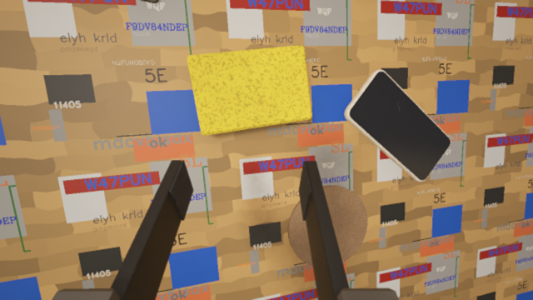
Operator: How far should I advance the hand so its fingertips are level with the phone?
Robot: 13.0 centimetres
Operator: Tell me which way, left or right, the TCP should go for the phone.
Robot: right
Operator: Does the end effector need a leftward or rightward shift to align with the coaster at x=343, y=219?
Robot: right
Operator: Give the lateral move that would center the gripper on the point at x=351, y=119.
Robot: right 10.6 centimetres
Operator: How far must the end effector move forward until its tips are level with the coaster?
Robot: 6.3 centimetres
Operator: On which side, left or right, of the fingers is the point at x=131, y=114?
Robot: left
